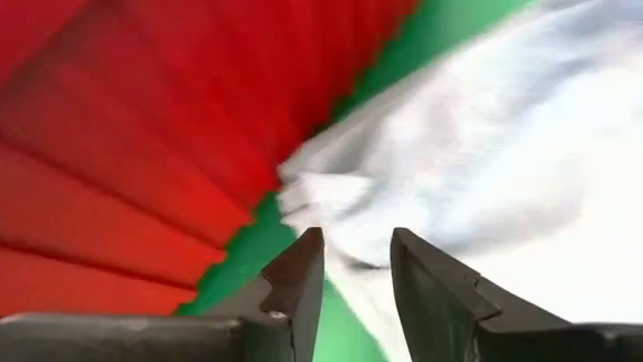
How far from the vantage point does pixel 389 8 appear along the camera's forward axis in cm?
25.8

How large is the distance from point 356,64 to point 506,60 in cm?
9.8

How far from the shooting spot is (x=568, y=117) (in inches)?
8.37

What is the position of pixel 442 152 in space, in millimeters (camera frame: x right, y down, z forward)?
(71, -17, 212)

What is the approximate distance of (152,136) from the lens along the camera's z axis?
0.469ft

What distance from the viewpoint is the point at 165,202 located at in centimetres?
17.0

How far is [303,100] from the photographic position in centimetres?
22.7

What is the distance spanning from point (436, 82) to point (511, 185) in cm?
7.7

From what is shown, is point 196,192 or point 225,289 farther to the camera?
point 225,289

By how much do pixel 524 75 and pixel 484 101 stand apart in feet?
0.095

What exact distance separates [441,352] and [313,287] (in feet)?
0.098

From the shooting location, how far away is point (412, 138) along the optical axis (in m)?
0.218

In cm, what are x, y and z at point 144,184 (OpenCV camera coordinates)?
(-7.7, 0.1, 15.3)

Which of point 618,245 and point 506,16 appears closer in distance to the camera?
point 618,245

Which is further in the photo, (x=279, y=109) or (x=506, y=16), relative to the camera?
(x=506, y=16)

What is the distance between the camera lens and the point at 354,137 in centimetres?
23.6

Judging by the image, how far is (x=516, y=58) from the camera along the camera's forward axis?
0.219 metres

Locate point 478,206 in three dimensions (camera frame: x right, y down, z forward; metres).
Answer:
(0.085, 0.014, 0.197)

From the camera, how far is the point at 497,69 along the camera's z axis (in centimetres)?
21.9

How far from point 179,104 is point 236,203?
9.2 centimetres

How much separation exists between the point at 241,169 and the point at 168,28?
9.8 centimetres
